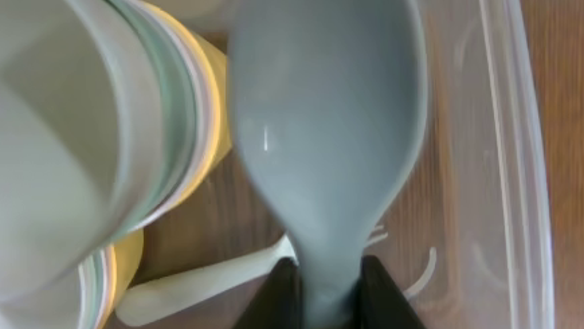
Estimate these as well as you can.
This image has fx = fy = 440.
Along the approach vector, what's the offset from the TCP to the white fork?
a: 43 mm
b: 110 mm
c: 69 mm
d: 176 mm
b
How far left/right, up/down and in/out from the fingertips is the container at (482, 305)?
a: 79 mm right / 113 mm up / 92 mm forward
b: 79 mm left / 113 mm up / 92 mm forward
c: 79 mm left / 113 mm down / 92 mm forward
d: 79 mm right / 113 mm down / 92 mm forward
d
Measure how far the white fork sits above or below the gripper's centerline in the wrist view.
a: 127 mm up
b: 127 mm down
b
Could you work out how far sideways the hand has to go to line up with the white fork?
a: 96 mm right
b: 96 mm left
b
